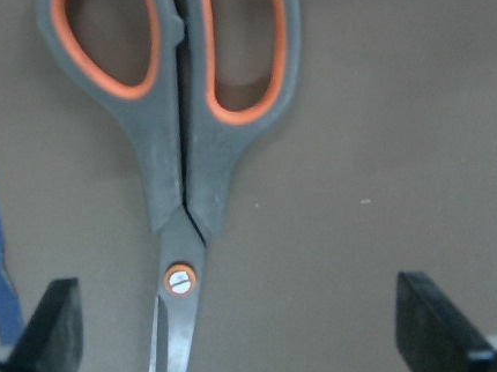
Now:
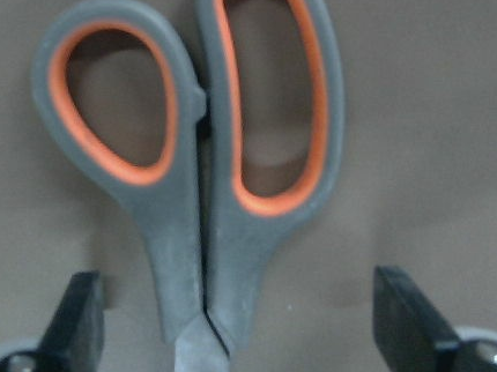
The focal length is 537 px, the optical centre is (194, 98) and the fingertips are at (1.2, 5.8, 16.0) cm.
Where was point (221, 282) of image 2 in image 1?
[197, 180]
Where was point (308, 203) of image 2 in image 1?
[270, 114]
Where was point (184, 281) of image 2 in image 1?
[166, 179]
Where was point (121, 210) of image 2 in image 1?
[113, 120]
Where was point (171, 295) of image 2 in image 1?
[155, 191]
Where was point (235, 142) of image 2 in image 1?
[208, 62]
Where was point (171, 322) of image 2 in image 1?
[156, 215]
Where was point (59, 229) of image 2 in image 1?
[61, 137]
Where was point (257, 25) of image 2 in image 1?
out of view
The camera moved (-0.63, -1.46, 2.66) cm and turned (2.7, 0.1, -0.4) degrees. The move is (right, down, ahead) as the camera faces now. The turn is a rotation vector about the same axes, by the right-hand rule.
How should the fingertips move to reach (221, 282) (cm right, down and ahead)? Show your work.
Same point in image 1: (197, 180)
Lens distortion: small
With the camera's turn undone = (197, 180) rotated by (-2.7, -0.1, 0.4) degrees = (195, 206)
Parallax in y = 206 − 282 = -76 px
Pixels from centre = 206 − 98 = 108 px
Depth = (focal length × move down − pixels from centre × move ahead) / parallax = (537 × (-1.46) − 108 × 2.66) / (-76) = (-784.02 − 287.28) / (-76) = -1071.3 / (-76) = 14.1 cm
Right of the camera = (x − centre x) × depth / focal length = (221 − 194) × 14.1 / 537 = 0.7 cm
Down from the camera = (y − centre y) × depth / focal length = (282 − 98) × 14.1 / 537 = 4.8 cm
Offset = (right, down, depth) − fingertips = (0.7, 4.8, 14.1) − (1.2, 5.8, 16.0) = (-0.5, -1.0, -1.9) cm
Between the fingers? maybe
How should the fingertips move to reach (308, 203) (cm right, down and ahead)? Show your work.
Same point in image 1: (270, 114)
Lens distortion: small
With the camera's turn undone = (270, 114) rotated by (-2.7, -0.1, 0.4) degrees = (269, 140)
Parallax in y = 140 − 203 = -63 px
Pixels from centre = 140 − 98 = 42 px
Depth = (focal length × move down − pixels from centre × move ahead) / parallax = (537 × (-1.46) − 42 × 2.66) / (-63) = (-784.02 − 111.72) / (-63) = -895.74 / (-63) = 14.2 cm
Right of the camera = (x − centre x) × depth / focal length = (308 − 194) × 14.2 / 537 = 3.0 cm
Down from the camera = (y − centre y) × depth / focal length = (203 − 98) × 14.2 / 537 = 2.8 cm
Offset = (right, down, depth) − fingertips = (3.0, 2.8, 14.2) − (1.2, 5.8, 16.0) = (1.8, -3.0, -1.8) cm
Between the fingers? no
